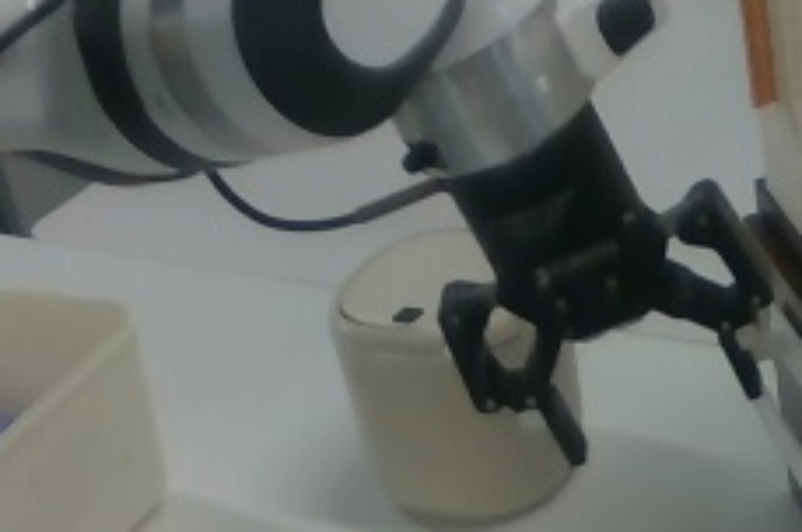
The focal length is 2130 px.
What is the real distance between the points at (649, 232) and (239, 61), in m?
0.230
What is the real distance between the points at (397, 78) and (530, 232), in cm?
12.6
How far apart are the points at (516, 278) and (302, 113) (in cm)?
18.7
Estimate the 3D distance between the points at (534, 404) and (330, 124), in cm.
22.5
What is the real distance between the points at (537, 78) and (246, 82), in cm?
14.5
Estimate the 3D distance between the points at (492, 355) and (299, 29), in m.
0.256
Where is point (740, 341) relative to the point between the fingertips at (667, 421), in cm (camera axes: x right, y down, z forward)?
3.4, -3.6, -3.2
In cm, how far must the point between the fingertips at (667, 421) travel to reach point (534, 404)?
6.6
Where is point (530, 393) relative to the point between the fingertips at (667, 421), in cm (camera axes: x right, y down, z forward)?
-6.3, -1.3, -2.2
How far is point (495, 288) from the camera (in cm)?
96.2
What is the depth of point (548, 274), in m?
0.954
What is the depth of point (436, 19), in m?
0.812
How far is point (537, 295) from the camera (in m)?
0.959
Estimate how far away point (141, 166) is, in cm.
85.7
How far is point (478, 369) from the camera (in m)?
0.979
